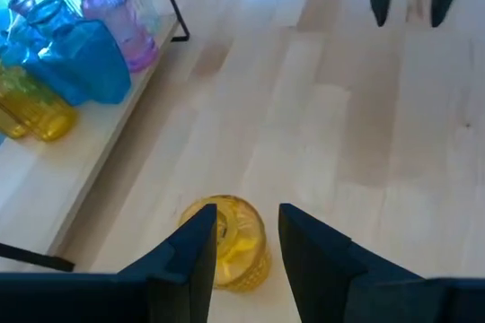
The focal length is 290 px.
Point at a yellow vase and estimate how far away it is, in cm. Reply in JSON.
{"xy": [30, 102], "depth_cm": 35.9}
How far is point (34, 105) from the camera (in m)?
0.362
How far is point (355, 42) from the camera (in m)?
0.381
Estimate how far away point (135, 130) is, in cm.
42.1
